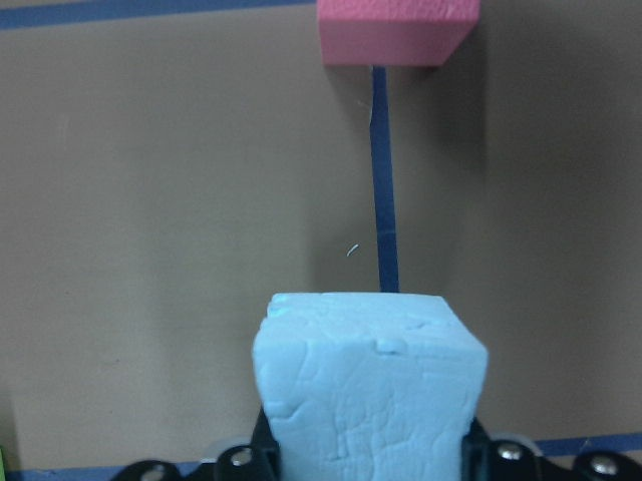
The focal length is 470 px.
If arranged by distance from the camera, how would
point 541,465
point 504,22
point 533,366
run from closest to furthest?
point 541,465, point 504,22, point 533,366

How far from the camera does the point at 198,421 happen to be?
25.3 cm

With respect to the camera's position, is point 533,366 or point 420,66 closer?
point 420,66

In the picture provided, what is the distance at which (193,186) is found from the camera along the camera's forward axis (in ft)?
0.770

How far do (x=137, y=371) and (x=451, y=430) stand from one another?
0.185 metres

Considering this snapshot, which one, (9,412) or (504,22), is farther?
(9,412)

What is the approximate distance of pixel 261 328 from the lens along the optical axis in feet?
0.422

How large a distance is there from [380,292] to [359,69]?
4.36 inches

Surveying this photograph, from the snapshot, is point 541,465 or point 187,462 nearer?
point 541,465

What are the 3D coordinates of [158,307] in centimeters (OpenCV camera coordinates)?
(-8.9, 3.5, 24.4)

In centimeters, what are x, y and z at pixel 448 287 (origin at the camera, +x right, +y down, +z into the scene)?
(6.1, 2.5, 24.1)

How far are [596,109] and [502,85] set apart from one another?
0.157 ft

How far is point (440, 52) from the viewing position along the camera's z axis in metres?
0.204

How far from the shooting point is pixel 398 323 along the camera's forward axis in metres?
0.133

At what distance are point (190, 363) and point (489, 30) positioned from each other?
224 mm

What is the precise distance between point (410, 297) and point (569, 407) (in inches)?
6.10

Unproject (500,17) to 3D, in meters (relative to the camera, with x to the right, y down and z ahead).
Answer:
(0.081, -0.105, 0.221)

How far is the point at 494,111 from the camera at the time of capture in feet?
0.747

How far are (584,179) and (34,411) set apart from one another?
12.31 inches

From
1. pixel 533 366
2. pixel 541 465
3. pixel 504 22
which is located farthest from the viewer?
pixel 533 366

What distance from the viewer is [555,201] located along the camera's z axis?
0.768 ft

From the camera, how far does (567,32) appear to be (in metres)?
0.222

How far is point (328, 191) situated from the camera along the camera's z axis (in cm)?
23.4
